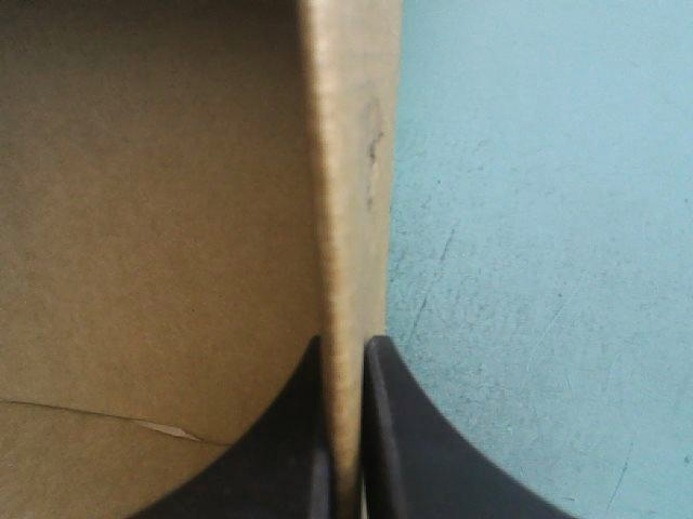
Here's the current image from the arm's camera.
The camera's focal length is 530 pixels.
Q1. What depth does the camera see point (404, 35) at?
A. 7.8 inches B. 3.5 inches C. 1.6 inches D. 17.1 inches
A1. D. 17.1 inches

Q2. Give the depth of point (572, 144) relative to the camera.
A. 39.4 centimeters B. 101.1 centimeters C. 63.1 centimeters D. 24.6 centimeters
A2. A. 39.4 centimeters

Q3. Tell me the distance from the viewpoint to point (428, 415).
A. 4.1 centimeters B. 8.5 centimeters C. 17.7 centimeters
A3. B. 8.5 centimeters

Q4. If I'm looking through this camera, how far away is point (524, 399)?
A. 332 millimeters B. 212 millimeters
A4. A. 332 millimeters

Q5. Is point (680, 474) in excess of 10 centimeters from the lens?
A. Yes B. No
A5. A. Yes

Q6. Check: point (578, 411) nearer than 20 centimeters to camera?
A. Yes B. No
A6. B. No

